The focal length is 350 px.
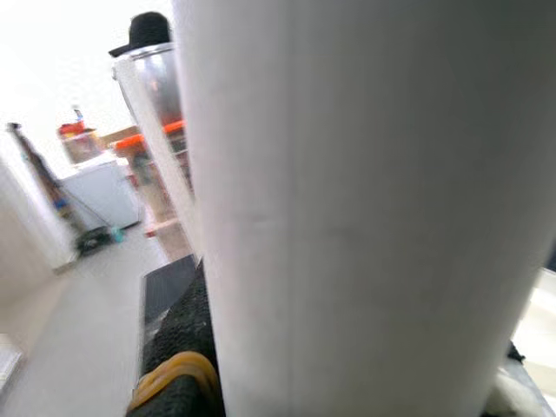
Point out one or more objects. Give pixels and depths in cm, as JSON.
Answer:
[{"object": "thick white leg", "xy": [347, 217], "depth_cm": 4.8}]

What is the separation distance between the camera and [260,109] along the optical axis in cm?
4.7

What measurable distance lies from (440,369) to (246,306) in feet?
0.111

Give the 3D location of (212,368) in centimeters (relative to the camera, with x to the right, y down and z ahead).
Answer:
(-1.3, 3.2, 6.7)

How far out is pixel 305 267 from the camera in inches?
2.16

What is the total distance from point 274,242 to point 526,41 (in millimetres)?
40

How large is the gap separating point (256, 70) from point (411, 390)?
5.8 cm

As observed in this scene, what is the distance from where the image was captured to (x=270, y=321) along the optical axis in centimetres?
6.0

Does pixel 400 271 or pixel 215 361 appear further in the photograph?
pixel 215 361

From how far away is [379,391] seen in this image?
6.1 cm

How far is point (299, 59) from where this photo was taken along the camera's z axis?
4.2 centimetres

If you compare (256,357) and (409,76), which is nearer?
(409,76)

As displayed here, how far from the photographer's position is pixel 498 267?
0.049 m

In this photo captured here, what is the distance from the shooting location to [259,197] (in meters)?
0.054

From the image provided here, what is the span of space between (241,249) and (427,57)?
3.9cm

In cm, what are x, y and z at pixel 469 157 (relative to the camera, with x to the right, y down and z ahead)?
(2.4, -0.6, 4.3)

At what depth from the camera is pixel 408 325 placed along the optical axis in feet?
0.178
